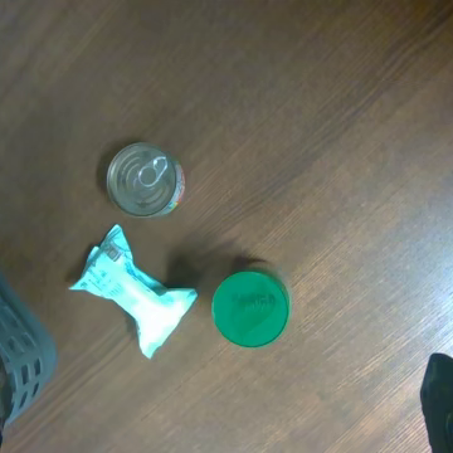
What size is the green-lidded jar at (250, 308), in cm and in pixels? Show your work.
Real span ≈ 6.9 cm
Opposite edges: (218, 328), (287, 287)
Apparent span = √((287 − 218)² + (328 − 287)²) = 80 px
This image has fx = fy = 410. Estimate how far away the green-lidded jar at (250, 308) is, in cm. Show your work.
Distance = focal length × real span ÷ apparent span = 410 × 6.9 ÷ 80 = 35.4 cm
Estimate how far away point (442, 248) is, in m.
0.39
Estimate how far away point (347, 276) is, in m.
0.41
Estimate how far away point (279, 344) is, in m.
0.42
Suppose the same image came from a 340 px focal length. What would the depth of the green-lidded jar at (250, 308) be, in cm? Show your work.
Distance = focal length × real span ÷ apparent span = 340 × 6.9 ÷ 80 = 29.3 cm
